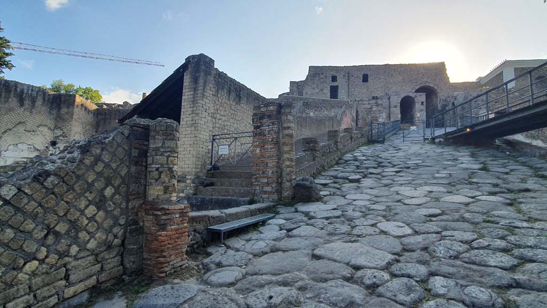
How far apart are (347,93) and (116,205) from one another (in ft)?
107

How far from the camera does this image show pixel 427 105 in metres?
32.1

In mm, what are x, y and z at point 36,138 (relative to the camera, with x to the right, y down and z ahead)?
(-13486, -895, 15047)

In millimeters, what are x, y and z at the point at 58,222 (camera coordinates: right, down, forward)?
(-1874, 598, 2309)

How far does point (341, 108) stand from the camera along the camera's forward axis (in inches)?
737

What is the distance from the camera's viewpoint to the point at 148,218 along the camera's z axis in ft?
9.49

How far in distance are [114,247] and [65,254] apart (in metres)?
0.47

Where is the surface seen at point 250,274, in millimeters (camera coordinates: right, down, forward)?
(-234, 1214, 2670)

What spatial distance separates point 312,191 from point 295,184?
1.32 feet

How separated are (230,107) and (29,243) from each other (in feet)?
26.7

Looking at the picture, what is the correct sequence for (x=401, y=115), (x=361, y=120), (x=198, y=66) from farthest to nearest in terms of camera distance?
1. (x=401, y=115)
2. (x=361, y=120)
3. (x=198, y=66)

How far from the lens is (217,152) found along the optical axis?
357 inches

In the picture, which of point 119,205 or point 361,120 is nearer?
point 119,205

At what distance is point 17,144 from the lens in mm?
14461

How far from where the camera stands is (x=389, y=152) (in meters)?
11.2

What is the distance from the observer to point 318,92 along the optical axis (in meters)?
32.9

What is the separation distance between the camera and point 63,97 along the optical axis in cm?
1597

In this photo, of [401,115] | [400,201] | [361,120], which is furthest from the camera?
[401,115]

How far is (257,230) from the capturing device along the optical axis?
13.6ft

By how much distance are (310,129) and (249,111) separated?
5.12 m

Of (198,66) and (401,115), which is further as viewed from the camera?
(401,115)

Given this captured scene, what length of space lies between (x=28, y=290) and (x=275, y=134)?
4.48m

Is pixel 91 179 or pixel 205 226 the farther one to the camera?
pixel 205 226
